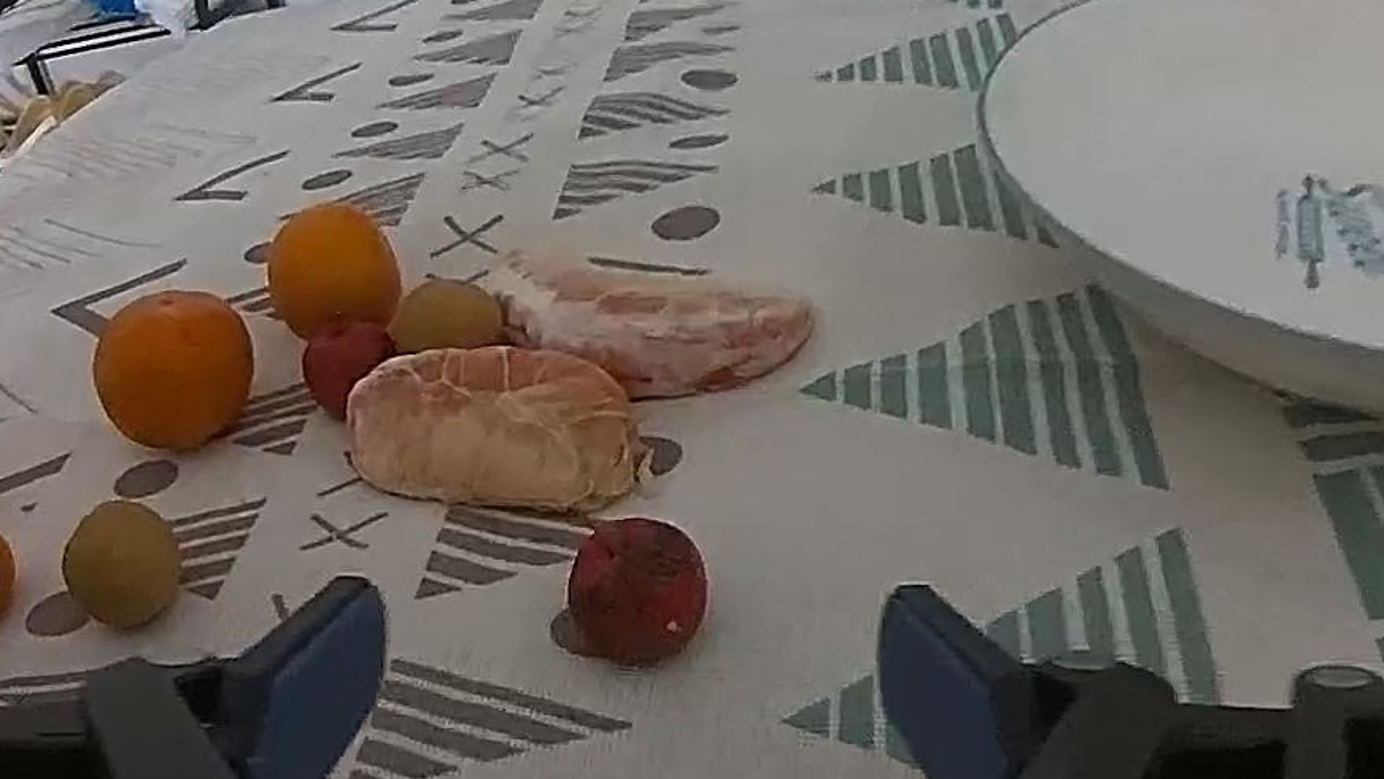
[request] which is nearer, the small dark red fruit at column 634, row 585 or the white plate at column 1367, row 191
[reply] The small dark red fruit
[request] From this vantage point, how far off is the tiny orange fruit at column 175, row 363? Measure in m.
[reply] 0.268 m
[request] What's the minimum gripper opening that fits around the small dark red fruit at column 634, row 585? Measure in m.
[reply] 0.024 m
